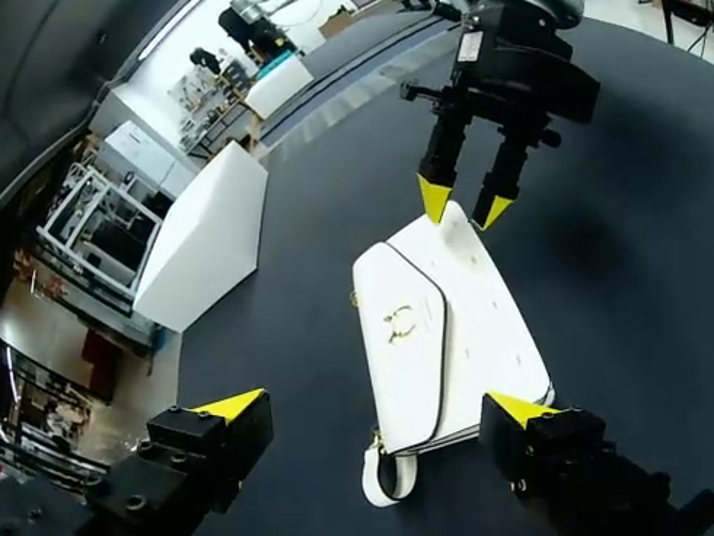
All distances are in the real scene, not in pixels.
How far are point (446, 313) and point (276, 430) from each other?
0.27m

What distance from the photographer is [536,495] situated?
53 mm

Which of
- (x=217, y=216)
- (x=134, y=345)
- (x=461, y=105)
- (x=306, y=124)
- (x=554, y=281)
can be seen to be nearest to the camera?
(x=461, y=105)

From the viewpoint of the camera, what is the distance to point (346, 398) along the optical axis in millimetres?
312

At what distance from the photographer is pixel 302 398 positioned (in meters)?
0.35

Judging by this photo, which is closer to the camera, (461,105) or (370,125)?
(461,105)

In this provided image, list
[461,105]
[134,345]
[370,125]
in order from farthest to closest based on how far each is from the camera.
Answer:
[134,345]
[370,125]
[461,105]

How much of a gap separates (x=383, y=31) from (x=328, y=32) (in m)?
3.15

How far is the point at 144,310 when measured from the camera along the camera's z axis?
0.58 m

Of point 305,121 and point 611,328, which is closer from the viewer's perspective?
point 611,328

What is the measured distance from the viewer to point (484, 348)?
19.9 cm

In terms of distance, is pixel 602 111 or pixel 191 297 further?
pixel 191 297

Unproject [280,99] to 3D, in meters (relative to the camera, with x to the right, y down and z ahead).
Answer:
(-0.390, -0.847, 1.353)

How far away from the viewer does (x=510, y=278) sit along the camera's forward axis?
0.28m

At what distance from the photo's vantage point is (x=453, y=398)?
0.19 meters

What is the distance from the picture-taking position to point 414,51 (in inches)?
31.42

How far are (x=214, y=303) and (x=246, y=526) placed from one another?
1.467 feet

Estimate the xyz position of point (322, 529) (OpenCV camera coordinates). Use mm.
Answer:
(-41, 270, 235)

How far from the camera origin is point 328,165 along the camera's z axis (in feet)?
2.05

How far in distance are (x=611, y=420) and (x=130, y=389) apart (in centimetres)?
455.7

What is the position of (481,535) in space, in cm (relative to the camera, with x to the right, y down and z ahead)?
(9.8, 21.3, 16.2)

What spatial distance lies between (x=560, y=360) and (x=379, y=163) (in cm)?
42.2

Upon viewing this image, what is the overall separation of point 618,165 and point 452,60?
542 mm
